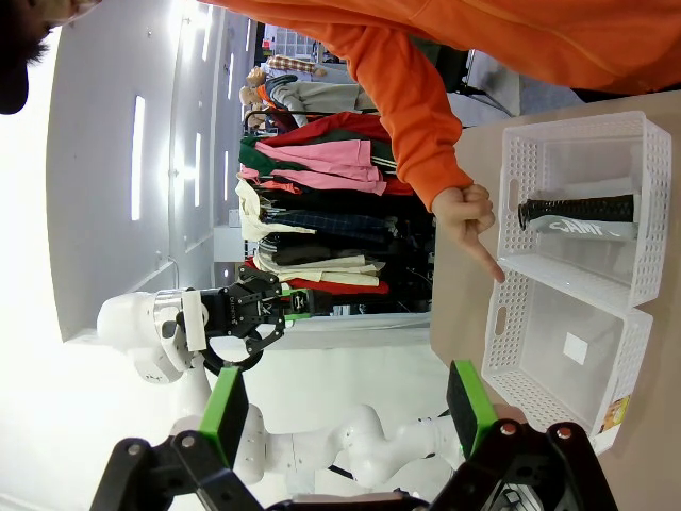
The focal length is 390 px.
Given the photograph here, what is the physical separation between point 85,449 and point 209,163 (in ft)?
14.893

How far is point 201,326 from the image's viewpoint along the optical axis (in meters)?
0.463

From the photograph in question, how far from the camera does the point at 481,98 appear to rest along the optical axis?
7.310 feet

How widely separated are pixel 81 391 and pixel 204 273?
12.227ft

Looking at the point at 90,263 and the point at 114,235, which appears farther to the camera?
the point at 114,235

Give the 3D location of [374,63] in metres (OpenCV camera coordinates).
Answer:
(0.041, -0.281, 0.495)

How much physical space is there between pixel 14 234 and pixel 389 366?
2278 millimetres

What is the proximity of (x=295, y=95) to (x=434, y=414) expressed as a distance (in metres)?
2.722

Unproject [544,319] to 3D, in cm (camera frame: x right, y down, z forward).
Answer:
(32.8, 9.4, 57.3)

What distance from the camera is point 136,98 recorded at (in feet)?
9.456

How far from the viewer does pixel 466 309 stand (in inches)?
33.51

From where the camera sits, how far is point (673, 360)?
312mm

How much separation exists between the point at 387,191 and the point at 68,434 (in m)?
2.390

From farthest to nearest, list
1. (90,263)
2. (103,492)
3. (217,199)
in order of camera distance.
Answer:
(217,199)
(90,263)
(103,492)

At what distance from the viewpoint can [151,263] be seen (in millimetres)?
3438

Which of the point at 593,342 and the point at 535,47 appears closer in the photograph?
the point at 535,47

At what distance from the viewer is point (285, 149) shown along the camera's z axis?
5.982 ft

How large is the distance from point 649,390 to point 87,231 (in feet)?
9.202

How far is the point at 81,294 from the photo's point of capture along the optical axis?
206.1cm

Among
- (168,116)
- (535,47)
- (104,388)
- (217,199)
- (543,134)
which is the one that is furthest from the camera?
(217,199)

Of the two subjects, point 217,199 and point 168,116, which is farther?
point 217,199

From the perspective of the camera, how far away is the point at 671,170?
12.26 inches

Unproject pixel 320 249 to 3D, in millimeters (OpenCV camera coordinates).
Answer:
(-125, -69, 2016)
